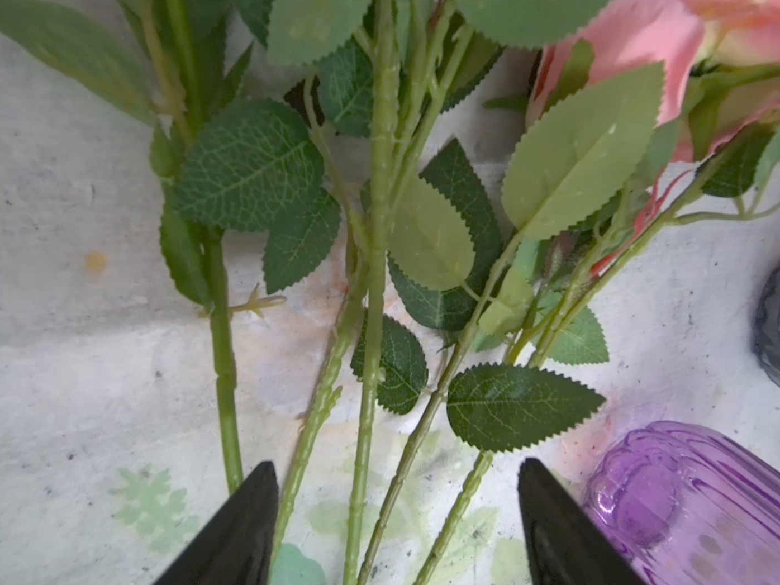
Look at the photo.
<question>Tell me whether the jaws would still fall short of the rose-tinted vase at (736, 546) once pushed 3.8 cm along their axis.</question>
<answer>no</answer>
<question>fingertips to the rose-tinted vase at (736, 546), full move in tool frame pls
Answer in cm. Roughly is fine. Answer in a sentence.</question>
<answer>In the end effector's own frame, reaching the rose-tinted vase at (736, 546) takes a move of 13 cm to the right, 7 cm down and 3 cm forward.</answer>
